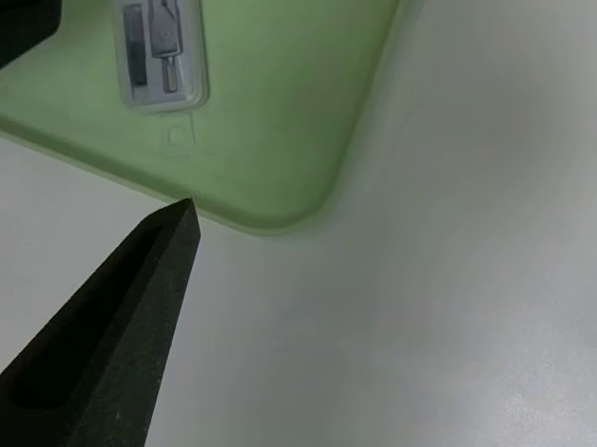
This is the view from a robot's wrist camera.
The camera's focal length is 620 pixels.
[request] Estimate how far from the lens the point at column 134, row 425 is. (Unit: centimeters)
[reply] 9.0 cm
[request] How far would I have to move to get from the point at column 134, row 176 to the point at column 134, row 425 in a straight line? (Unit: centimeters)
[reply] 21.4 cm
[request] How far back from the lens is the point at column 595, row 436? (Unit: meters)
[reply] 0.240 m
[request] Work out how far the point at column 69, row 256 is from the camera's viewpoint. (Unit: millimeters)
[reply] 304 mm
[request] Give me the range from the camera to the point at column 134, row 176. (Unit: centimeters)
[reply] 29.3 cm
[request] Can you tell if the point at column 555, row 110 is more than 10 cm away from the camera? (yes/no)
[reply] Yes
